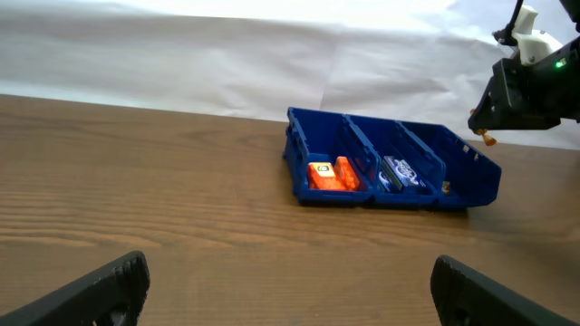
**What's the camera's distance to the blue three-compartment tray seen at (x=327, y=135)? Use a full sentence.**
Relative to the camera, the blue three-compartment tray sits at a depth of 20.2 inches.

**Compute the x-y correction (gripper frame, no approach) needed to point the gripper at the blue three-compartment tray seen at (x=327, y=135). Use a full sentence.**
The sideways and vertical offset from the gripper's axis to the blue three-compartment tray seen at (x=327, y=135) is 1.9 inches right and 4.4 inches down.

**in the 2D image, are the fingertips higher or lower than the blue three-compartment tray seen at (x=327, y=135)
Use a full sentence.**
The fingertips are lower in the 2D image.

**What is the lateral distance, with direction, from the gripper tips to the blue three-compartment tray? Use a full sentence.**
The TCP must translate sideways to align with the blue three-compartment tray, by 1.9 inches right.

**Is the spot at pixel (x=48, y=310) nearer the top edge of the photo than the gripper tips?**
No.

